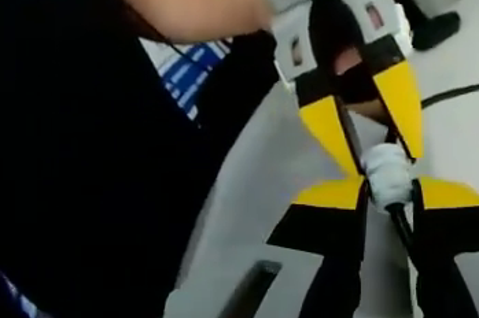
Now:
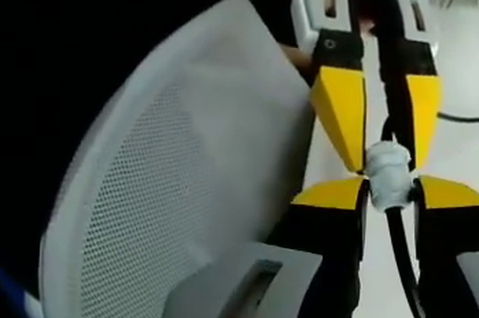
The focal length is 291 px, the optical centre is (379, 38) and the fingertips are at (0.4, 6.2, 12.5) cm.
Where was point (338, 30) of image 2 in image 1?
[306, 72]
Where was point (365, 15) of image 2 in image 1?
[343, 44]
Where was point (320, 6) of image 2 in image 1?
[289, 61]
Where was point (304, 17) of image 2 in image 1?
[282, 77]
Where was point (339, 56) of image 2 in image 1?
[313, 92]
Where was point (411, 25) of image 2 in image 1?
[368, 28]
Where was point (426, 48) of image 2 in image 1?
[390, 41]
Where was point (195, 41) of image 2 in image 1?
[258, 139]
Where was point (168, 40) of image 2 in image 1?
[234, 147]
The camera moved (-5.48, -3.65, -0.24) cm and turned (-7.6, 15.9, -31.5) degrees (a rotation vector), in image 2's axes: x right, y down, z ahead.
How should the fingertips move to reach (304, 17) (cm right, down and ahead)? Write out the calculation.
In image 1: (282, 77)
Lens distortion: small
With the camera's turn undone = (282, 77) rotated by (7.6, -15.9, 31.5) degrees = (188, -46)
Disparity in x = 188 - 304 = -116 px
Pixels from centre = 188 - 379 = -191 px
Depth = (focal length * move right - pixels from centre * move ahead) / disparity = (291 * (-5.48) - (-191) * (-0.24)) / (-116) = (-1594.68 - 45.84) / (-116) = -1640.52 / (-116) = 14.1 cm
Right of the camera = (x - centre x) * depth / focal length = (304 - 379) * 14.1 / 291 = -3.6 cm
Down from the camera = (y - centre y) * depth / focal length = (17 - 38) * 14.1 / 291 = -1.0 cm
Offset = (right, down, depth) - fingertips = (-3.6, -1.0, 14.1) - (0.4, 6.2, 12.5) = (-4.0, -7.2, 1.6) cm
Would closing now pinch that exact spot? no
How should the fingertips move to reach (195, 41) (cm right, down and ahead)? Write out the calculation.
In image 1: (258, 139)
Lens distortion: too large to triangulate
Depth by eye ≈ 26.3 cm
Right of the camera ≈ -19.3 cm
Down from the camera ≈ 0.4 cm
Offset = (right, down, depth) - fingertips = (-19.3, 0.4, 26.3) - (0.4, 6.2, 12.5) = (-19.7, -5.8, 13.8) cm
Would closing now pinch that exact spot? no
